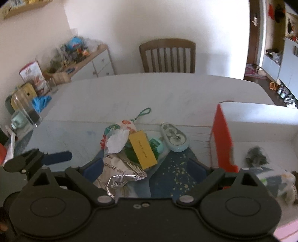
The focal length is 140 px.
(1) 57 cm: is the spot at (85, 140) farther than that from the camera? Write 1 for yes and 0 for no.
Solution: 0
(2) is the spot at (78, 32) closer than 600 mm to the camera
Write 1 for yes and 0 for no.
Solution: 0
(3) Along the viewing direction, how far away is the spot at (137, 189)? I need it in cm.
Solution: 24.8 cm
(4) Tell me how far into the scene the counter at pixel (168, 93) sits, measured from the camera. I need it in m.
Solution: 0.446 m
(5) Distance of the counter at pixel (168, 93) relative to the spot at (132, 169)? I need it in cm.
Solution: 29.0 cm
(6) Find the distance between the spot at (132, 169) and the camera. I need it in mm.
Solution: 250 mm
